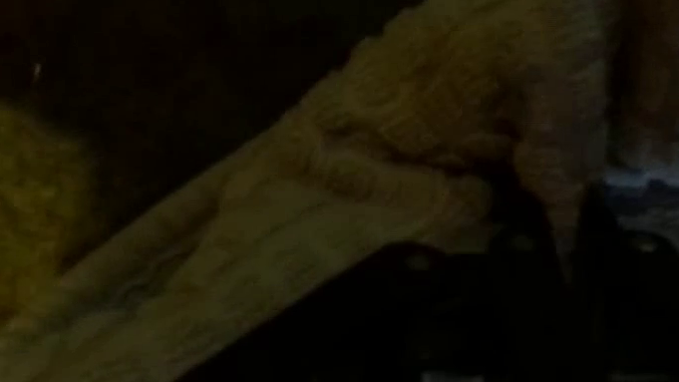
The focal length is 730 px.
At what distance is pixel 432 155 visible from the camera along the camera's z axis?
0.145 meters

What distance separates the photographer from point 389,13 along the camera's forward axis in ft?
0.542

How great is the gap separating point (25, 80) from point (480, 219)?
0.111m

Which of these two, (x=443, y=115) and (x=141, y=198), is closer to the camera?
(x=443, y=115)

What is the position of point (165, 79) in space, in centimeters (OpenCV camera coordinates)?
(-4.1, -2.7, 17.5)

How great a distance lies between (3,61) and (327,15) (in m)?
0.075

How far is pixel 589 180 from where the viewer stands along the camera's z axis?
142 millimetres

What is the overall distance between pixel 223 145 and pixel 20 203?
0.178 feet

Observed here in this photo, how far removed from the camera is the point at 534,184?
14.2 centimetres

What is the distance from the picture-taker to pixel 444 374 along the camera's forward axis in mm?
125

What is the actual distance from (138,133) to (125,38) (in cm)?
2.4

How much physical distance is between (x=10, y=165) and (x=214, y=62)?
58mm

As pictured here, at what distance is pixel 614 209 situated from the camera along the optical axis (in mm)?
144

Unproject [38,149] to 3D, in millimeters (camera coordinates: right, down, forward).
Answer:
(-73, -11, 185)

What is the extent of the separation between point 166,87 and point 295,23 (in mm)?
35

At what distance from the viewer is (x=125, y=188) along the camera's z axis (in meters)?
0.189

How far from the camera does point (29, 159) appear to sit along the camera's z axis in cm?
18.6

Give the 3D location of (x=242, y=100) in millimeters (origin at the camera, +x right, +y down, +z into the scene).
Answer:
(-23, -22, 177)

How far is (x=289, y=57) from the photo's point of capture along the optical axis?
6.74 inches
